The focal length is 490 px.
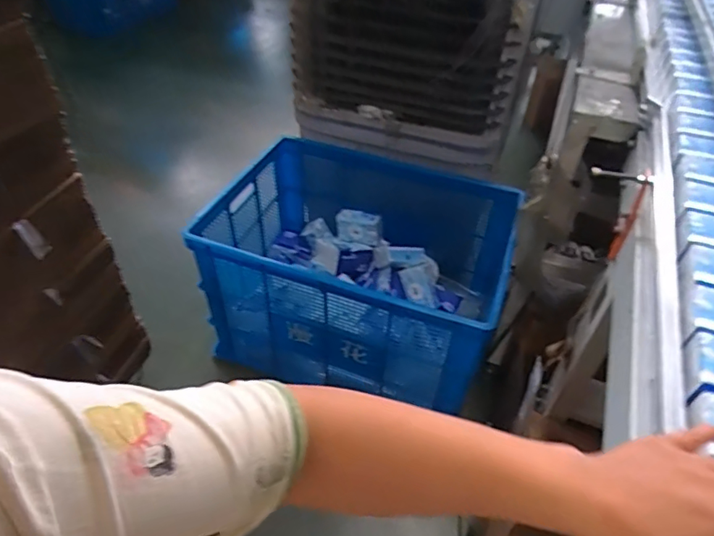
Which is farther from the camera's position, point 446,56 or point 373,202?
point 373,202

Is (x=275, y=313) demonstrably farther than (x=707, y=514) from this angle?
Yes

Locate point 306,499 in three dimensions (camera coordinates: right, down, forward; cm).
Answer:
(-3.1, 14.1, 29.9)

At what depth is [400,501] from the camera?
301 mm

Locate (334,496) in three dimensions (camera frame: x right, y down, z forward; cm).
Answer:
(-1.4, 13.9, 30.0)

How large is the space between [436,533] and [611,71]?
109.6 cm

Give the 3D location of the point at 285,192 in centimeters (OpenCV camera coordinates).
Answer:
(-23.1, -24.1, 157.8)

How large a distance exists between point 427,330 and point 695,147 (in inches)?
25.48

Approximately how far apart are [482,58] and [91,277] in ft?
3.454

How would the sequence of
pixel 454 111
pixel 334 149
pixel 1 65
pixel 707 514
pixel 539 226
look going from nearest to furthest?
pixel 707 514
pixel 1 65
pixel 539 226
pixel 454 111
pixel 334 149

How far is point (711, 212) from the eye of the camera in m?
0.551

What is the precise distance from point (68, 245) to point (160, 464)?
2.798ft

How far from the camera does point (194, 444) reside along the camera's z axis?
0.226 meters

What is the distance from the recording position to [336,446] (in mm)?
290

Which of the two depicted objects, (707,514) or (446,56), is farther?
(446,56)

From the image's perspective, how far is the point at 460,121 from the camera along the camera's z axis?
4.575 feet

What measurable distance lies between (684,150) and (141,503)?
0.727 m

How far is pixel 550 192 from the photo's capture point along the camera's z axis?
0.993 m

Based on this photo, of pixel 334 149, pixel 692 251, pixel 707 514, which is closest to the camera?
pixel 707 514

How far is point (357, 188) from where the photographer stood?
158.5 centimetres

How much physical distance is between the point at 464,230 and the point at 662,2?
75.9cm

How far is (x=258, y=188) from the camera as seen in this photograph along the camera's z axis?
4.761 ft

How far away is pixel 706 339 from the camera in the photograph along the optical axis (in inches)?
16.73
